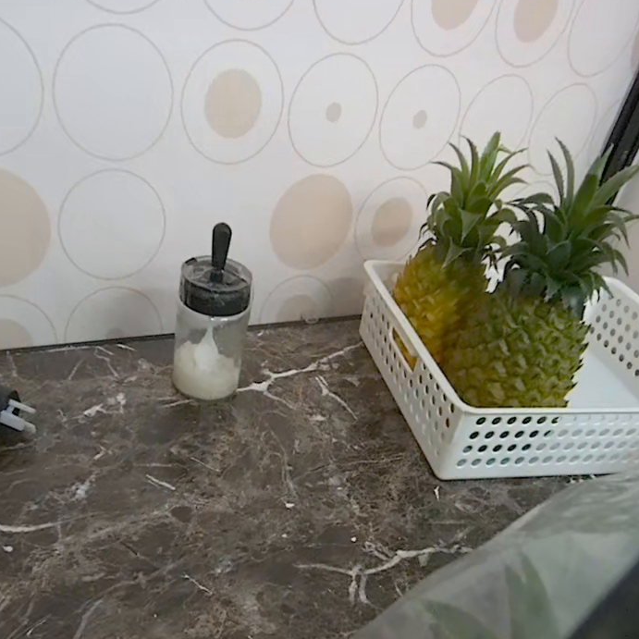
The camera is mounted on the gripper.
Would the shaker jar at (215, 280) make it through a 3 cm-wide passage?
no

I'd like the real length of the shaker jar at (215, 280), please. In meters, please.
Looks like 0.152 m.

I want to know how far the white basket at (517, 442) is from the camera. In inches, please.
Depth: 21.1 in.

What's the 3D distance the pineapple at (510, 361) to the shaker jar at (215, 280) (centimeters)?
Straight line: 26.0 cm.

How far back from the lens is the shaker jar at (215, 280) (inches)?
The camera is 20.6 in from the shaker jar at (215, 280).

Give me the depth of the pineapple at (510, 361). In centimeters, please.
It's 52.9 cm away.

